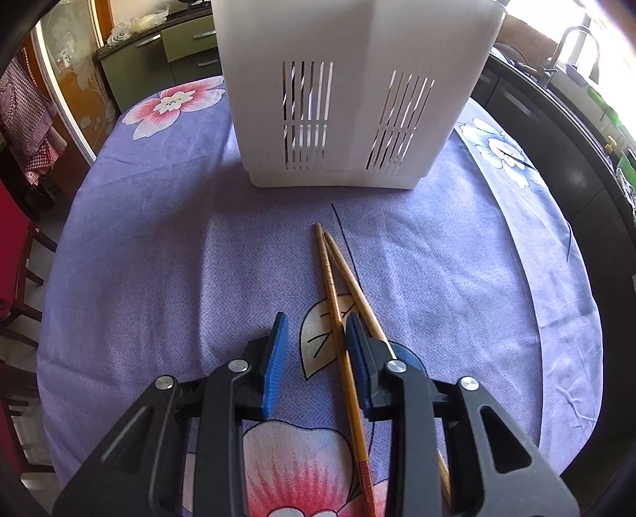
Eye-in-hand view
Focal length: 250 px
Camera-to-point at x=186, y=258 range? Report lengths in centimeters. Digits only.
14.4
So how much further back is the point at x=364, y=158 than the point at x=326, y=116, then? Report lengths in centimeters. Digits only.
3.0
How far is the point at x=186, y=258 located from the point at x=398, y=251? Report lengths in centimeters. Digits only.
13.9
